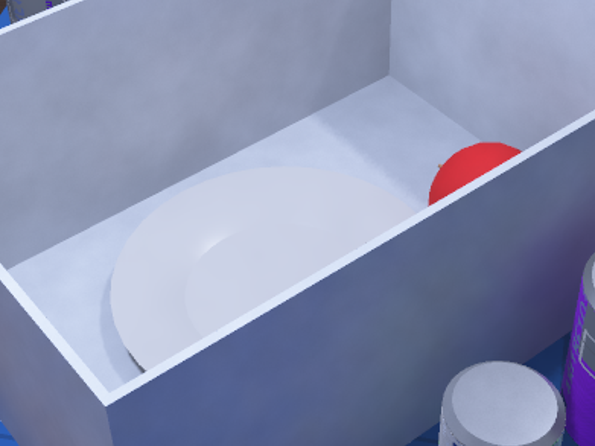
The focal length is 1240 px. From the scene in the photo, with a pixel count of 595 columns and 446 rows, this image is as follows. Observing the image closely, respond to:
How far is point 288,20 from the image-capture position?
81.5cm

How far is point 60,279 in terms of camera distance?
773 mm

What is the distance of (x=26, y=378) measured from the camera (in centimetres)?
59.1

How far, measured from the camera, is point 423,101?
2.929ft

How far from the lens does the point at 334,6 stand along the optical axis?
83.6cm

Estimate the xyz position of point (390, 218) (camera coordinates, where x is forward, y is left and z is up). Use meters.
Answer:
(0.788, -0.059, 0.003)

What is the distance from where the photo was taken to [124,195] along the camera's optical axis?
809 mm

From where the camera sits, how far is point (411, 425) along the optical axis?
67.3cm

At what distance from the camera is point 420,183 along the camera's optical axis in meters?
0.83

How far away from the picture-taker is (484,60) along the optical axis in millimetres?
815
